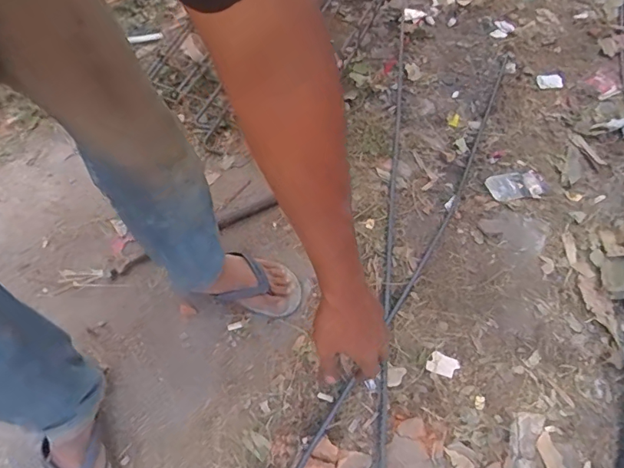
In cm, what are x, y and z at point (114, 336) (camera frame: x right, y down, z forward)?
(-36.6, 19.1, 88.5)

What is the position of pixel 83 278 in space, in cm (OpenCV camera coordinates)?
(-45.5, 9.0, 95.3)

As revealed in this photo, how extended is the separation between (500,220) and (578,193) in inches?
8.56

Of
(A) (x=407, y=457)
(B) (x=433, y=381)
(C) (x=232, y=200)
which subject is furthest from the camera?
(C) (x=232, y=200)

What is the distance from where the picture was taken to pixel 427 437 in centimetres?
74.7

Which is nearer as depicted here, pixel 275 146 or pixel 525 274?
pixel 275 146

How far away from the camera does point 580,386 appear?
798 mm

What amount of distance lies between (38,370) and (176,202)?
0.265 meters

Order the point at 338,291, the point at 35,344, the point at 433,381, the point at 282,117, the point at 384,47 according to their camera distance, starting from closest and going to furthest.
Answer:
1. the point at 282,117
2. the point at 338,291
3. the point at 35,344
4. the point at 433,381
5. the point at 384,47

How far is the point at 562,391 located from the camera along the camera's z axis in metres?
0.795

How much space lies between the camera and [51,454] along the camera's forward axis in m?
0.699

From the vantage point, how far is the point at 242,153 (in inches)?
43.43

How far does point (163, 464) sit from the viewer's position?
75.1 cm

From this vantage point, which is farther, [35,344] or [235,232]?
[235,232]

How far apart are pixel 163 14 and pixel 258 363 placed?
1.183 metres

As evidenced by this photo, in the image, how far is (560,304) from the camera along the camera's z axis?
887mm

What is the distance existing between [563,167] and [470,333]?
0.498 m

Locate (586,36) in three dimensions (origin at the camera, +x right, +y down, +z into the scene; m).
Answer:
(0.828, -0.596, 1.328)

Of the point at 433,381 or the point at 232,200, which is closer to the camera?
the point at 433,381

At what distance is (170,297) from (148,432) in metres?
0.248

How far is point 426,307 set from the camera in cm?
87.3

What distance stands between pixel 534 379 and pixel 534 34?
1041 millimetres

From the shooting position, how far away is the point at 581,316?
870 mm
